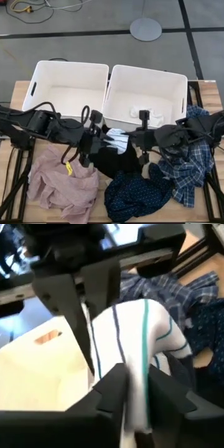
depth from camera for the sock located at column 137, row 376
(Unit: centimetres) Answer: 9.5
